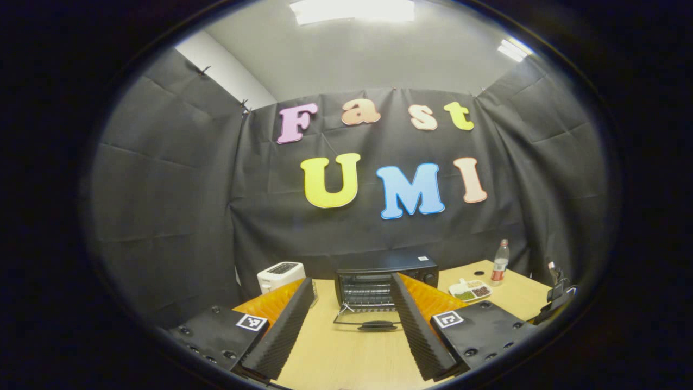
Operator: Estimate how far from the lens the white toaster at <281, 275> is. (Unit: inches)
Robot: 22.5 in.
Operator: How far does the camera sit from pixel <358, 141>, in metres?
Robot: 1.030 m.
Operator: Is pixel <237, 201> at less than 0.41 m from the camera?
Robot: No.
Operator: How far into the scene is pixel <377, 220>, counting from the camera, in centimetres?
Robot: 91.6 cm.
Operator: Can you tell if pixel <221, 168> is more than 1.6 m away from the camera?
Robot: No.
